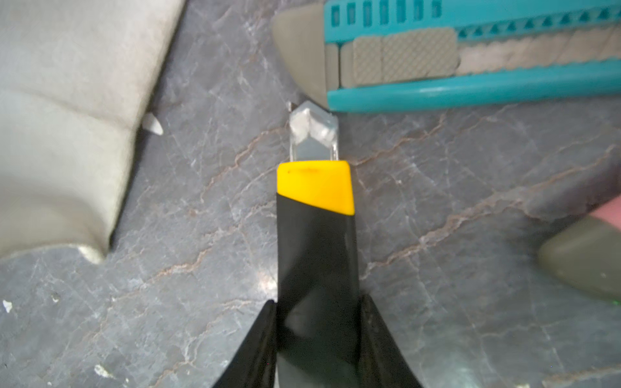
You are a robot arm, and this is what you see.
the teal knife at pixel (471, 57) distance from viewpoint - 7.2 cm.
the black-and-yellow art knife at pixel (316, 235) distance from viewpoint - 8.1 cm.
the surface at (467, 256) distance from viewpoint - 8.5 cm.
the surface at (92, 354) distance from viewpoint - 14.0 cm.
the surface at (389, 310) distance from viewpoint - 9.5 cm.
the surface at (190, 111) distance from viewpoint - 10.1 cm.
